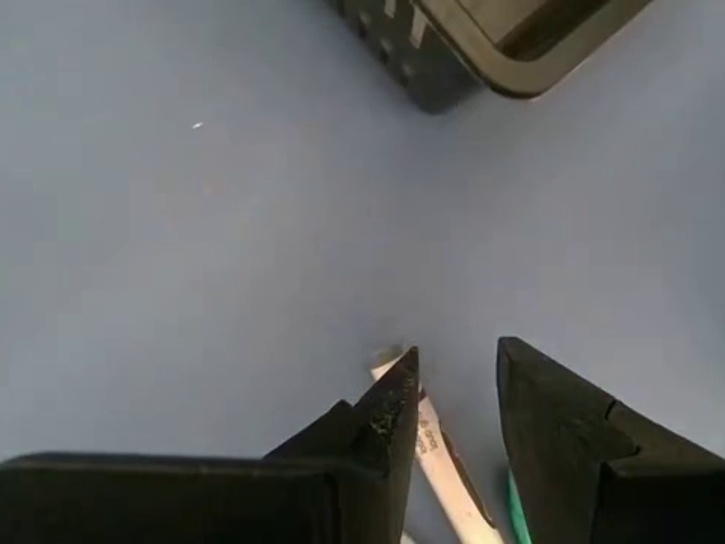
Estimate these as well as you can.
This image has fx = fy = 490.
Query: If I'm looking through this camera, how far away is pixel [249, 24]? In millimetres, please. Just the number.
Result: 116
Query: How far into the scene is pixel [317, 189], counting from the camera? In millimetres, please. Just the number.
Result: 115
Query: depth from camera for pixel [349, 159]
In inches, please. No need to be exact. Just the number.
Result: 5
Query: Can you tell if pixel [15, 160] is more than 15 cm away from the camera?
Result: No.
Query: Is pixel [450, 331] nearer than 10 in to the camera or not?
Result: Yes.
